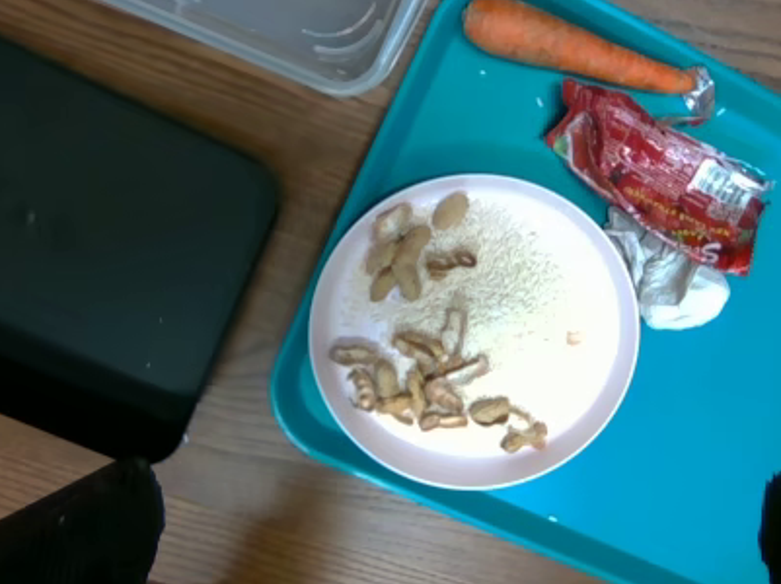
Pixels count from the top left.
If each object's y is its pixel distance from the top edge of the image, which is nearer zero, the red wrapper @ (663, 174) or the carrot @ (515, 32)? The carrot.
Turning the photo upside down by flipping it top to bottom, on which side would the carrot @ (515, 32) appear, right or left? Right.
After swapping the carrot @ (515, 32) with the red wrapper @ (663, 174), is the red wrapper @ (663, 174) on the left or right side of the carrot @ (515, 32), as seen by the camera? Left.
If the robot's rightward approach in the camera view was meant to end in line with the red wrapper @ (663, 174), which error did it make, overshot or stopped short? Stopped short.
